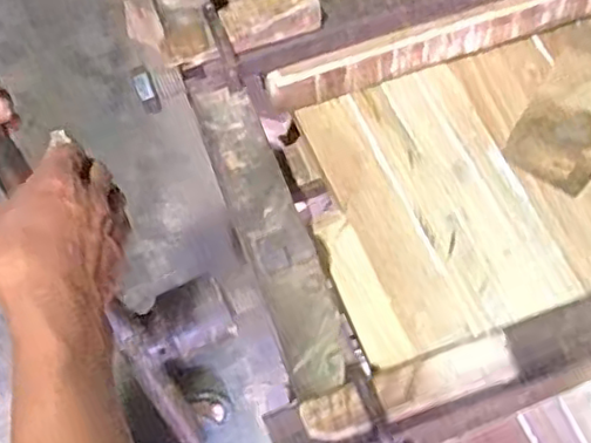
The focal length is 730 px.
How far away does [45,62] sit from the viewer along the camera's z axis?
70.38 inches

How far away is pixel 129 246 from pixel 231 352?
0.295 metres

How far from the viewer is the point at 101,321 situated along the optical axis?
420 mm

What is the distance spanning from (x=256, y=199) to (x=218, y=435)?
783 mm

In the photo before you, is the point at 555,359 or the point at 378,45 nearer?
the point at 555,359

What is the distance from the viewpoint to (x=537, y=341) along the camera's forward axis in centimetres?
53.2

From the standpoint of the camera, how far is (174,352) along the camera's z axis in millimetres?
647

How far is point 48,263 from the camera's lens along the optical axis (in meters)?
0.418

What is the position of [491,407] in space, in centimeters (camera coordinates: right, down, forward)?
(14.5, 13.7, 52.7)

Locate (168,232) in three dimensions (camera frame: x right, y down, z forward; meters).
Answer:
(-0.260, 0.024, 1.508)

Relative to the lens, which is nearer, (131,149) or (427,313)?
(427,313)

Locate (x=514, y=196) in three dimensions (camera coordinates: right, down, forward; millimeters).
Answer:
(211, -24, 695)

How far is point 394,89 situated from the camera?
2.484 feet

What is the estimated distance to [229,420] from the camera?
1.316 metres

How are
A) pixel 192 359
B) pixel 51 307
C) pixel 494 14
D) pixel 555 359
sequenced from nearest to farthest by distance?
pixel 51 307 → pixel 555 359 → pixel 494 14 → pixel 192 359

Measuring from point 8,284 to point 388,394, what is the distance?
25.6cm

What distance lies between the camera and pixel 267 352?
136.7cm

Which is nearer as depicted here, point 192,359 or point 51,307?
point 51,307

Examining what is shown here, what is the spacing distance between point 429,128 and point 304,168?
0.133m

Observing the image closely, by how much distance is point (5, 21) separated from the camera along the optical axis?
189.7 centimetres

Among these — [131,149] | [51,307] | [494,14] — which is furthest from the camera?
[131,149]

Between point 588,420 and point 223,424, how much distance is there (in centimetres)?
82.9

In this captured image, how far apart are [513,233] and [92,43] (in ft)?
4.575
